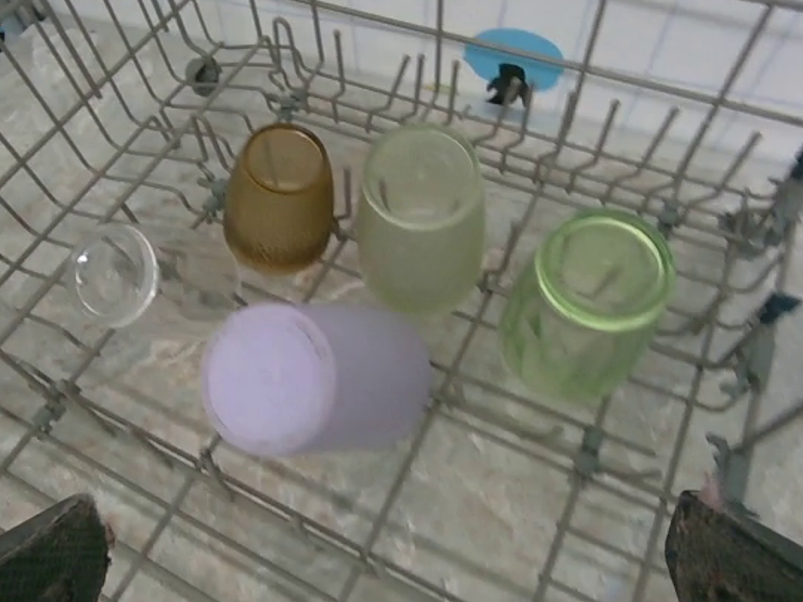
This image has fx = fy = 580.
What's your best estimate of how long the amber cup near (280, 199) is? [inches] Format: JSON Answer: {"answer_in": 3.6}
From the image, estimate how long the faceted pale green cup near (586, 303) really is. [inches] Format: JSON Answer: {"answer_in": 4.3}
Please report the distance between the lens and the faceted pale green cup near (586, 303). [inches] Format: JSON Answer: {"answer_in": 10.8}
Camera distance of the amber cup near (280, 199)? [inches] Format: JSON Answer: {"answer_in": 13.7}
Verify: width of the faceted pale green cup near (586, 303) > 4.1 inches? Format: JSON Answer: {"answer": false}
Estimate the amber cup near (280, 199)'s real width, not how big it looks in the image. [inches] Format: JSON Answer: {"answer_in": 2.6}
